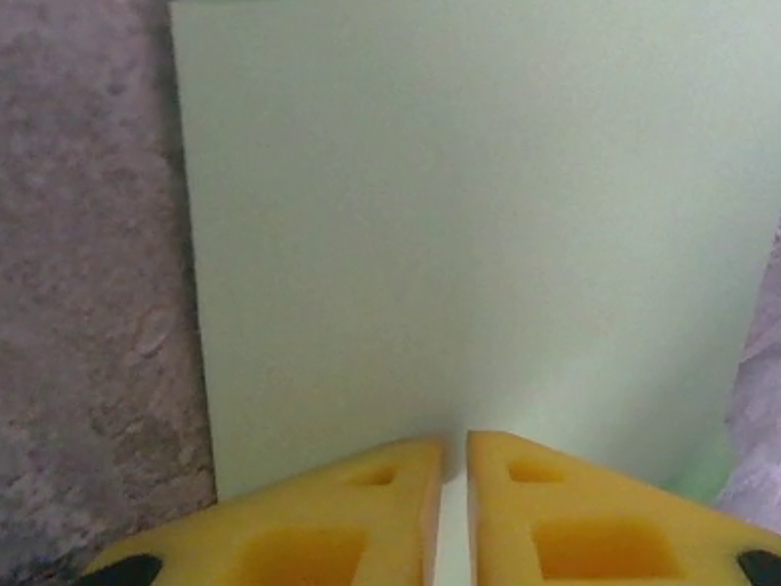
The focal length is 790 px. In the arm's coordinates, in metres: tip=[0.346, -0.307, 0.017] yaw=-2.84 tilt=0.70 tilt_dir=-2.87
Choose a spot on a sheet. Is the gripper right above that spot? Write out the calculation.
Sheet: at (504, 198)
Going straight down, the gripper lands at: (438, 470)
Offset right in the image ~ 0.007 m
Offset up in the image ~ 0.036 m
Image right, in the arm's axes = (cos(yaw), sin(yaw)) = (cos(-2.84), sin(-2.84)) = (-0.955, -0.297)
Image up, in the arm's axes = (-sin(yaw), cos(yaw)) = (0.297, -0.955)
Move = offset right * image right + offset up * image up = 0.007 * (-0.955, -0.297) + 0.036 * (0.297, -0.955) = (0.004, -0.036) m
New position = tip + move = (0.346, -0.307) + (0.004, -0.036) = (0.350, -0.343) m
Length of the move = sqrt(0.004**2 + (-0.036)**2) = 0.036 m
Lined up (within 0.02 m)? 0.036 >= 0.02, so no
